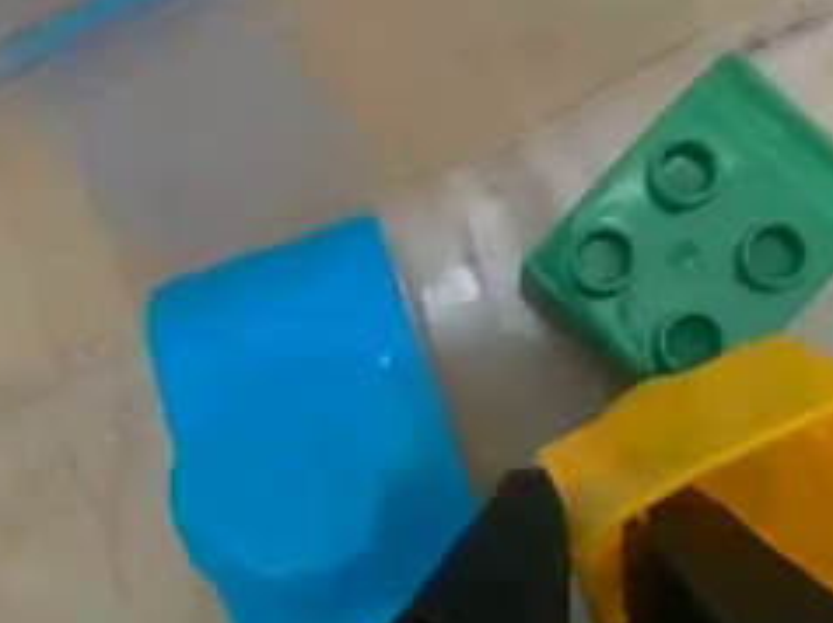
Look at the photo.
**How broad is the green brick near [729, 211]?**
Maybe 4.3 cm.

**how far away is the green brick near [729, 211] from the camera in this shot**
Somewhere near 15.8 cm.

